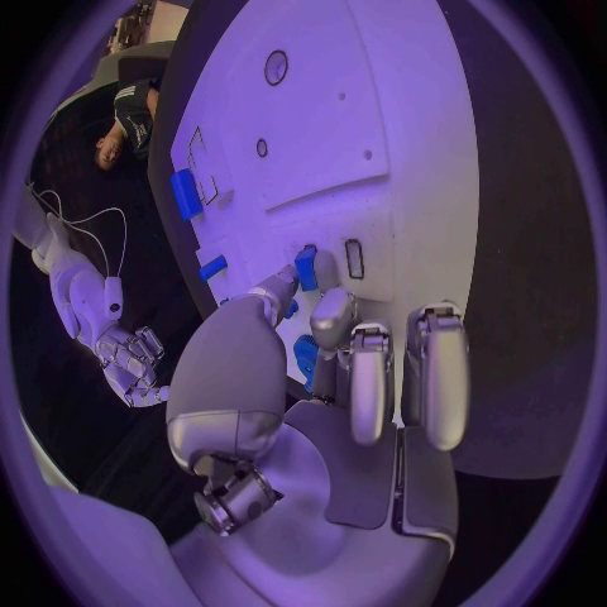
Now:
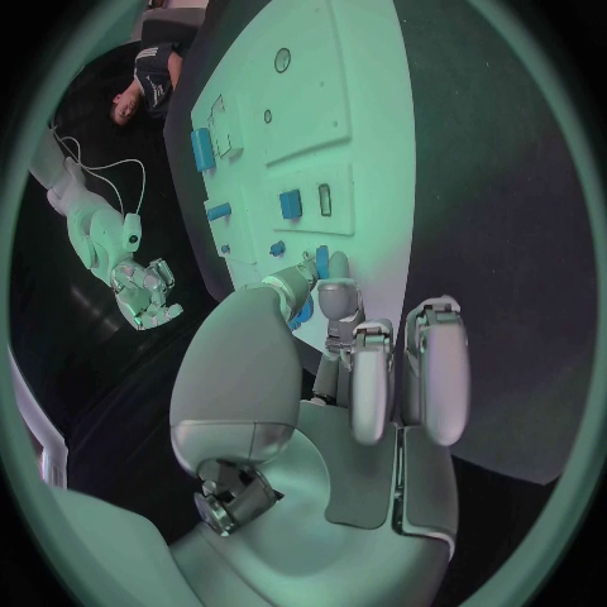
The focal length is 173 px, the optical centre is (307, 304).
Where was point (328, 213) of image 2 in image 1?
[359, 275]
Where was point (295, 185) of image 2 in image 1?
[309, 238]
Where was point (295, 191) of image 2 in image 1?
[309, 247]
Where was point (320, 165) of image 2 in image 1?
[345, 212]
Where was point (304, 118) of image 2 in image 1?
[317, 146]
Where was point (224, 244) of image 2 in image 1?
[223, 298]
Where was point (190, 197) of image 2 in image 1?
[181, 245]
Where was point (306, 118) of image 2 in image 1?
[321, 146]
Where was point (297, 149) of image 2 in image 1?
[310, 191]
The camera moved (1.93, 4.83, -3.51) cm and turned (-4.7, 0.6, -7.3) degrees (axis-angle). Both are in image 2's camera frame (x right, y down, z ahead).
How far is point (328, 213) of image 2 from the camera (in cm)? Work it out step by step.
In image 1: (359, 275)
Lens distortion: too large to triangulate
Estimated depth ≈ 15.5 cm
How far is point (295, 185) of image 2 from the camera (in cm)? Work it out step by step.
In image 1: (309, 238)
Lens distortion: too large to triangulate
Estimated depth ≈ 16.3 cm
